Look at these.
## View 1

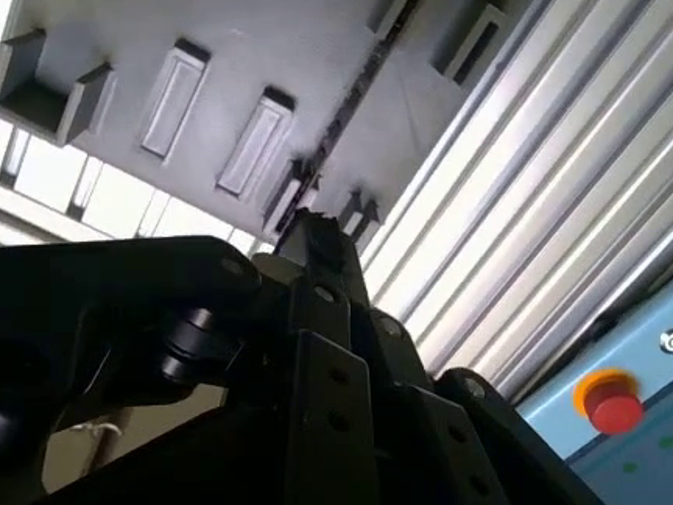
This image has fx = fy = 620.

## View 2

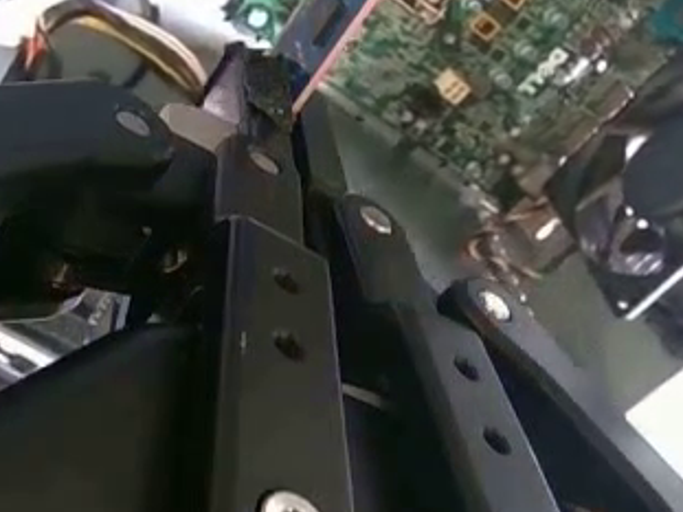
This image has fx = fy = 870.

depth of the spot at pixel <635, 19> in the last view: 39.8 cm.
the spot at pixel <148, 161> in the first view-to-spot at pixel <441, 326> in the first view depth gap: 6.4 cm.
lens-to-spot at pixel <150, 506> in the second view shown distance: 6.9 cm.
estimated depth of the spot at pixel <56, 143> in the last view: 9.5 cm.
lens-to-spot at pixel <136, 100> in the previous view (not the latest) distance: 30.4 cm.
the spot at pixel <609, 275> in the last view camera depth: 32.9 cm.
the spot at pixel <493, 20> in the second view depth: 38.3 cm.
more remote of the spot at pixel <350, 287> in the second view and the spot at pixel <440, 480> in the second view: The spot at pixel <350, 287> in the second view.
